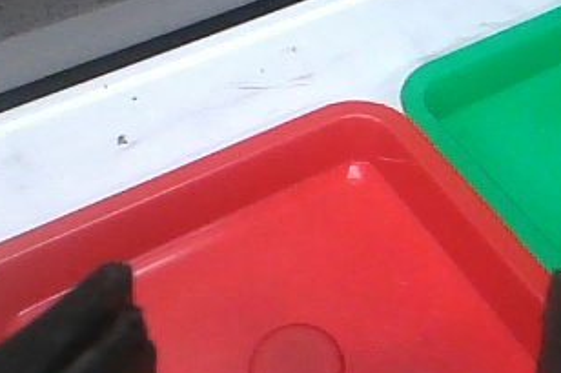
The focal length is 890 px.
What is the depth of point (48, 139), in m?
0.545
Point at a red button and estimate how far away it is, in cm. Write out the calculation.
Pixel: (295, 361)
Edges: (250, 370), (343, 370)
Size in the image = 343 - 250 = 93 px
Real size ≈ 3.7 cm
Distance from the camera = focal length × real size / size in the image = 890 × 3.7 / 93 = 35.4 cm
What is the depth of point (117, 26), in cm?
57.6
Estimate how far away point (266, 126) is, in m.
0.553
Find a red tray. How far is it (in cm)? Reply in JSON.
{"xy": [332, 221], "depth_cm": 49.9}
